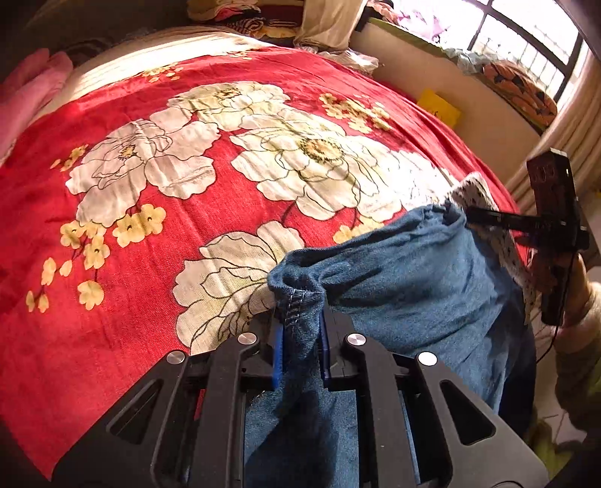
Question: Camera distance of the surface at column 333, row 264?
Answer: approx. 13.9 cm

Question: Which is the more distant of the surface at column 292, row 336 and the surface at column 231, row 171?
Answer: the surface at column 231, row 171

Question: Distance of the surface at column 293, row 284 from the lens?
Answer: approx. 12.3 cm

Question: What's the as-the-crow-flies distance from the surface at column 231, row 171 to the surface at column 292, row 336?
Answer: approx. 13.7 cm

Question: So how far away from us is the surface at column 367, row 202 in this picture?
Answer: approx. 18.5 cm

Question: How far does the camera sit from the surface at column 380, row 205?
Answer: approx. 18.6 cm

Question: How far does the camera sit from the surface at column 124, row 135?
Answer: approx. 17.7 cm

